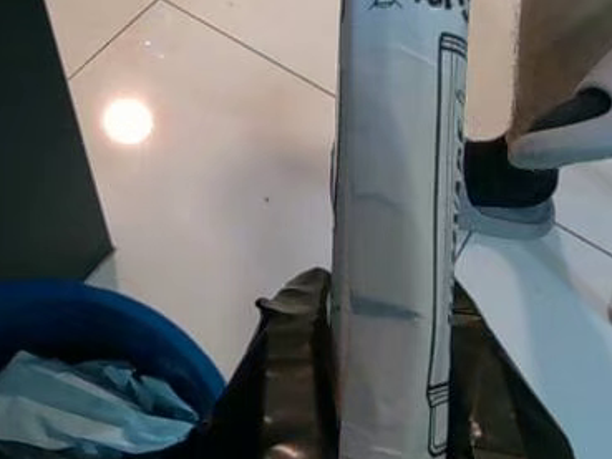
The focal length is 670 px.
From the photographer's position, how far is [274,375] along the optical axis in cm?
7.1

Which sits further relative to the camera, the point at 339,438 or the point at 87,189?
the point at 87,189

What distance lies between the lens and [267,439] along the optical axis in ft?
0.22

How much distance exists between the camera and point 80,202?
2.125 feet

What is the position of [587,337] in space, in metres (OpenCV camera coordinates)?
(0.327, 0.125, 0.783)

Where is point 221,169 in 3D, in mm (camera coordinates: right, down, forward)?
(-104, -73, 819)

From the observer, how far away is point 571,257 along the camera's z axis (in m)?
0.82

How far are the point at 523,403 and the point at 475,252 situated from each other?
2.489ft

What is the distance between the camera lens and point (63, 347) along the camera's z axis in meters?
0.51

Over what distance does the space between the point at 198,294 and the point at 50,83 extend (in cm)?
32.0

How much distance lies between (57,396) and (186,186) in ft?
1.21

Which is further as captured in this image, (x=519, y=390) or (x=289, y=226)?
(x=289, y=226)

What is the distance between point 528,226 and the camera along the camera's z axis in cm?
83.4

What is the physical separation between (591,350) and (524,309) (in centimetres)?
8.7

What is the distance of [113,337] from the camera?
0.49m

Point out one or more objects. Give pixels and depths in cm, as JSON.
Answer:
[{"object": "white tube", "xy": [405, 156], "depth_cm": 6.5}]

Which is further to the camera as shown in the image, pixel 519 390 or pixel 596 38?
pixel 596 38

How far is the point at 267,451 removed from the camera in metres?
0.07
